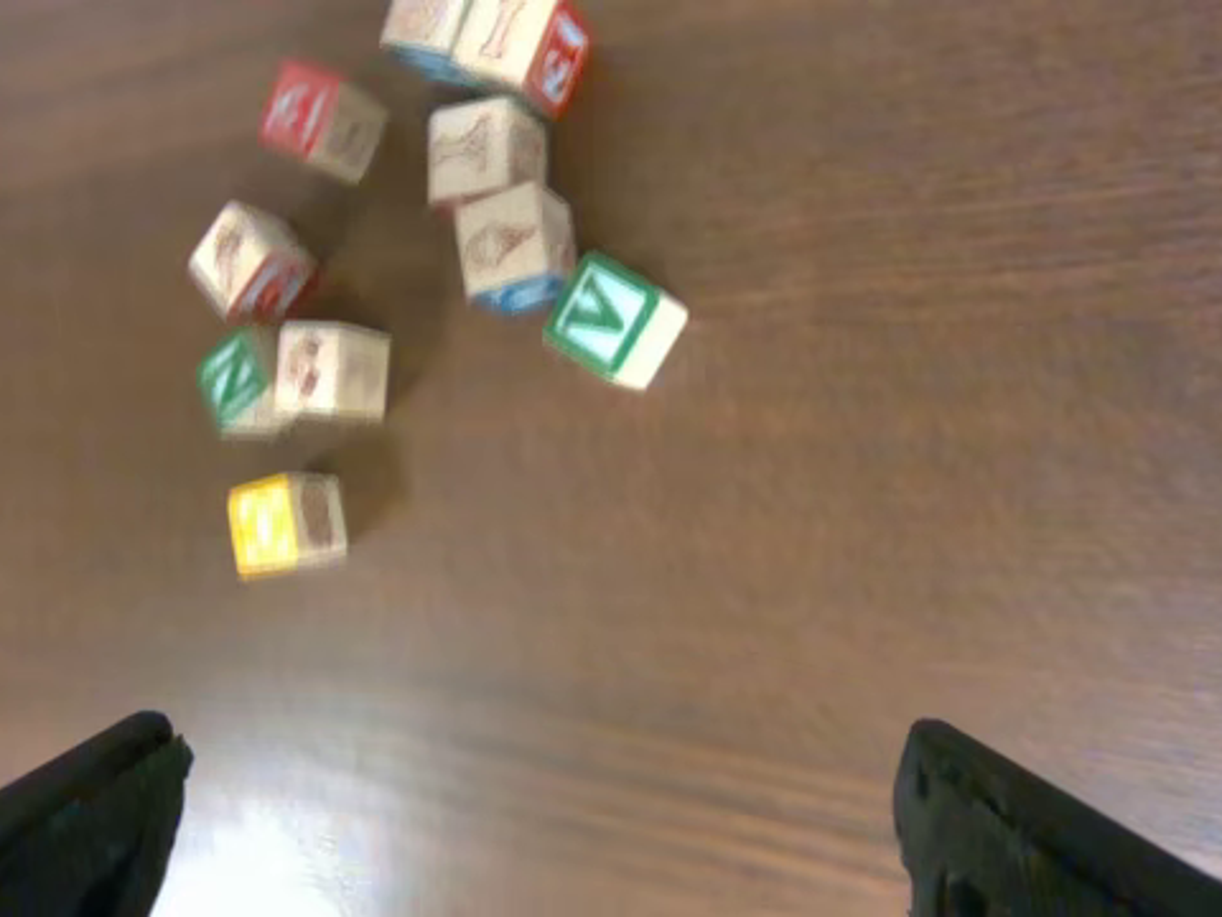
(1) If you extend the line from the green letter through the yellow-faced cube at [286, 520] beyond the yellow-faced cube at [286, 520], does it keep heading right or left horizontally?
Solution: left
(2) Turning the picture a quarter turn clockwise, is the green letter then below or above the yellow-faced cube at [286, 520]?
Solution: below
